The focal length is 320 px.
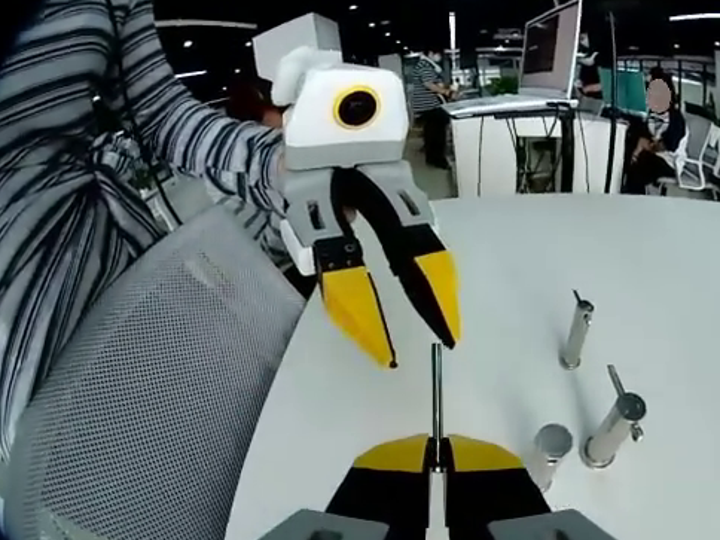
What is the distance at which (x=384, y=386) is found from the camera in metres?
0.240

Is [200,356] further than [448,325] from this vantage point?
Yes

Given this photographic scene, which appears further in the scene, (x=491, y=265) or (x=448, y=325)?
(x=491, y=265)

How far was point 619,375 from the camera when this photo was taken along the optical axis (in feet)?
0.571

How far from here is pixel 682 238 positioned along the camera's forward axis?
288 mm

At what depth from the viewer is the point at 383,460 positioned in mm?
83

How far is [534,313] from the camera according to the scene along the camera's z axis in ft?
0.861

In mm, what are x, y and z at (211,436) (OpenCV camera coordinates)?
(-138, 139, 226)

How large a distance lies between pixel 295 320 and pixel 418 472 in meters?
0.294

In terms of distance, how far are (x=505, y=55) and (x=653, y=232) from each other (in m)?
4.738

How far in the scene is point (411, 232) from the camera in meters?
0.165

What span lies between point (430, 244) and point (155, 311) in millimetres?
240

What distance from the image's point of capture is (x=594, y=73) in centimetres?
126.5

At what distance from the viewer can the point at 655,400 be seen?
14.1 cm

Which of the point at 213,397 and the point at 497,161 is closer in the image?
the point at 213,397

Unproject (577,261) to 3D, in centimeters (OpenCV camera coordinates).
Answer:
(25.9, -1.6, 31.0)

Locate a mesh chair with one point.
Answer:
(149,365)

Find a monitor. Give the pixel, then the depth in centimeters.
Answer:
(551,40), 46.7 centimeters

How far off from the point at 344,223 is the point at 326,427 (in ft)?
0.505
